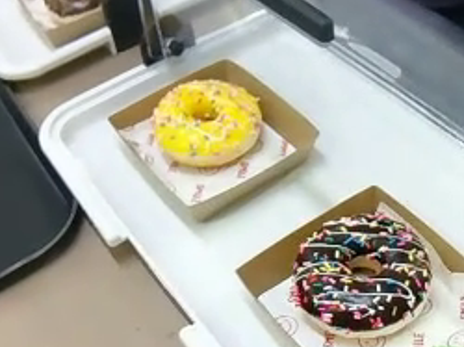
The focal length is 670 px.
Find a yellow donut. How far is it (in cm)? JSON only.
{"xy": [205, 121], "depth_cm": 58.5}
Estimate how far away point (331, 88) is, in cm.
63.7
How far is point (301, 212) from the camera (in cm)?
52.8
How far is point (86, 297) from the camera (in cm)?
48.4
